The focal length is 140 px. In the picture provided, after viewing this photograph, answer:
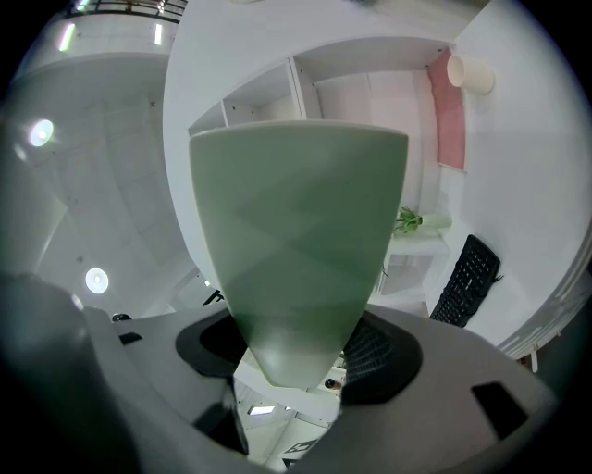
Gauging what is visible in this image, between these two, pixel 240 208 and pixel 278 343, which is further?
pixel 278 343

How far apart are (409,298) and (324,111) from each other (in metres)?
0.935

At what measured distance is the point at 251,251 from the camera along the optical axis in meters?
0.039

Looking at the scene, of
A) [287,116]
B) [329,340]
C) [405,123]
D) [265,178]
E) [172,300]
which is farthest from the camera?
[172,300]

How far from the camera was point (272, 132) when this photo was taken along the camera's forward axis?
0.024 meters

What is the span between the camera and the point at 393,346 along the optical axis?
0.119 feet

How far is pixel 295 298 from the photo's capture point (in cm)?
4.8

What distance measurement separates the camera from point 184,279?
2.919 m

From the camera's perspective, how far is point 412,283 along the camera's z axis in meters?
0.574

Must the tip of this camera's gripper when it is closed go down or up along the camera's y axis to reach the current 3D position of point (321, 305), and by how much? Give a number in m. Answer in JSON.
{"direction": "up", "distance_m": 0.026}

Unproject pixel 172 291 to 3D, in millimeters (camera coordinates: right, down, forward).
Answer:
(-3027, 1353, 2602)

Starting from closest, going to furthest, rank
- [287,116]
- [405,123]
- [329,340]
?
[329,340], [405,123], [287,116]

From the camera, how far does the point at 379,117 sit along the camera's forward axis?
41.3cm

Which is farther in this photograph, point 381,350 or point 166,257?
point 166,257

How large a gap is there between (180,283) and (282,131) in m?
4.225

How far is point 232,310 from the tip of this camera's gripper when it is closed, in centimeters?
6.0

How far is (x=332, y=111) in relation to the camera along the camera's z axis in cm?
47.2

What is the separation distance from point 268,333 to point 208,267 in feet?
7.827

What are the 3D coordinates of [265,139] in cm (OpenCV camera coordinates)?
(-0.6, -2.0, 2.5)

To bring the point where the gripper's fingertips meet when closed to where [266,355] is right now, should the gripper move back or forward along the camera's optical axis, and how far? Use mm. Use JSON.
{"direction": "back", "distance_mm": 34}

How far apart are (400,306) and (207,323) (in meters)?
1.142

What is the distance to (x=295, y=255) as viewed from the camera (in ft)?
0.129

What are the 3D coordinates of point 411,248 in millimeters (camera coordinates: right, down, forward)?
(421, 49, 434)

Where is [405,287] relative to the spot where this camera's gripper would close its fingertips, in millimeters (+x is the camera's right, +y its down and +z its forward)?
(544, 205, 464)

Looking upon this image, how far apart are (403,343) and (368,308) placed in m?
0.028

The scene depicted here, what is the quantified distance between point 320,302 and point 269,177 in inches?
1.77

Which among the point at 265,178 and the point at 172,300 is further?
the point at 172,300
